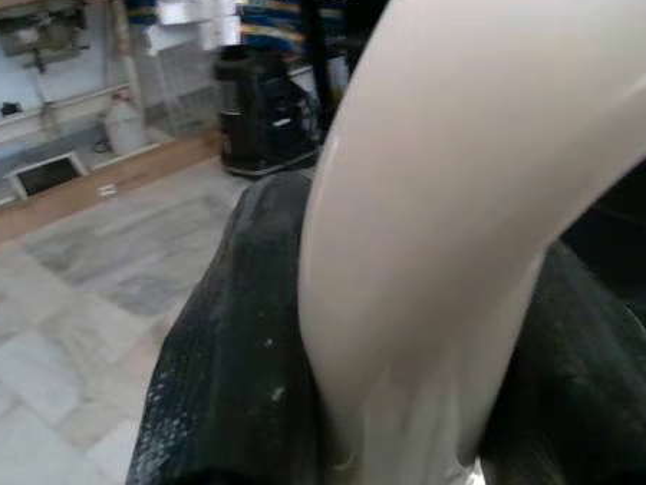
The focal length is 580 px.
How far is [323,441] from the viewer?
0.067 m

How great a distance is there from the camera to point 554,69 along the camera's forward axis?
6.2 centimetres

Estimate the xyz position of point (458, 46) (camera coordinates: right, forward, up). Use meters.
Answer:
(0.015, 0.064, 0.022)

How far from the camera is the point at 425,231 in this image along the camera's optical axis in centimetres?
6.9

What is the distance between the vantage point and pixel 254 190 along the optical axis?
0.097 meters

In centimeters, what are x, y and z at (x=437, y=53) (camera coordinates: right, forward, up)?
(1.3, 6.5, 2.2)

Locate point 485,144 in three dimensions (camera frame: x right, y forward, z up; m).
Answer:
(0.018, 0.065, 0.011)

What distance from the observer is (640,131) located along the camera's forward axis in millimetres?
67

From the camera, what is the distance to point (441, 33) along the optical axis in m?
0.065

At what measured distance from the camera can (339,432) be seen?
6.7cm

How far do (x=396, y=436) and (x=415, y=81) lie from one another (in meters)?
0.041

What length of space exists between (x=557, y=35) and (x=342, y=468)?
54 mm

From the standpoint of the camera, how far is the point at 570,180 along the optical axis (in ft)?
0.224

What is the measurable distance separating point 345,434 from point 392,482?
0.033 feet

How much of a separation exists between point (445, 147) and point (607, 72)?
0.061 feet

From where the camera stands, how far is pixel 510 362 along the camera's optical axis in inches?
2.68
